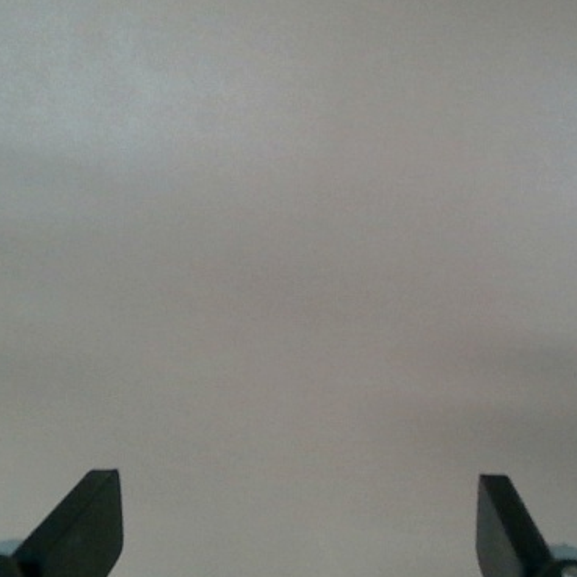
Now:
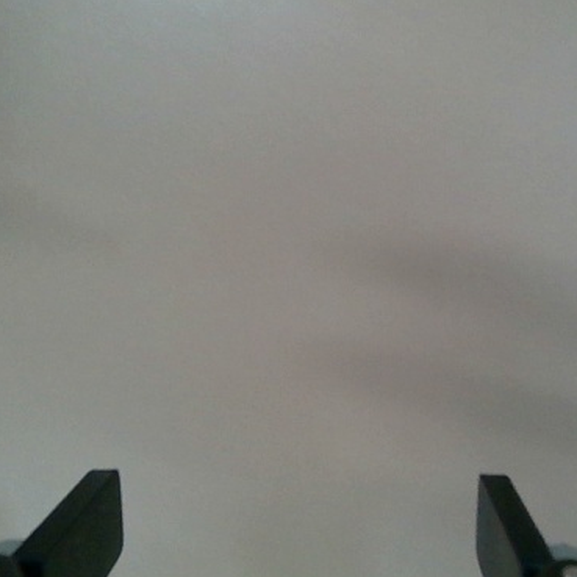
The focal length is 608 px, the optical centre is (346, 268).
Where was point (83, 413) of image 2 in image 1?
[37, 484]
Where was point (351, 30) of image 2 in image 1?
[188, 128]
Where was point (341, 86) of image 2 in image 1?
[191, 171]
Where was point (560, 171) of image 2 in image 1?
[377, 199]
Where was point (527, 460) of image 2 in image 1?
[422, 449]
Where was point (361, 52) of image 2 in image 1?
[200, 142]
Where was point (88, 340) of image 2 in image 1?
[31, 417]
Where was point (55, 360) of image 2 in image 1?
[7, 441]
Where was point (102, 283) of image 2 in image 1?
[35, 366]
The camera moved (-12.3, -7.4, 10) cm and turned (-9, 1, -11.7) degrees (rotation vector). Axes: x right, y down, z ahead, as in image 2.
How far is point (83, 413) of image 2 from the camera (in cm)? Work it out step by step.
In image 1: (37, 484)
Lens distortion: small
With the camera's turn undone = (37, 484) rotated by (9, -1, 11.7) degrees = (7, 318)
Shift in y = 318 − 413 = -95 px
Pixels from centre = 318 − 268 = 50 px
Depth = (focal length × move down − pixels from centre × move ahead) / shift = (608 × (-7.4) − 50 × 10) / (-95) = (-4499.2 − 500) / (-95) = -4999.2 / (-95) = 52.6 cm
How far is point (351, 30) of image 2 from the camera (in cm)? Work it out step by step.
In image 1: (188, 128)
Lens distortion: small
With the camera's turn undone = (188, 128) rotated by (9, -1, 11.7) degrees = (211, -10)
Shift in x = 211 − 351 = -140 px
Pixels from centre = 211 − 346 = -135 px
Depth = (focal length × move right − pixels from centre × move ahead) / shift = (608 × (-12.3) − (-135) × 10) / (-140) = (-7478.4 − (-1350)) / (-140) = -6128.4 / (-140) = 43.8 cm
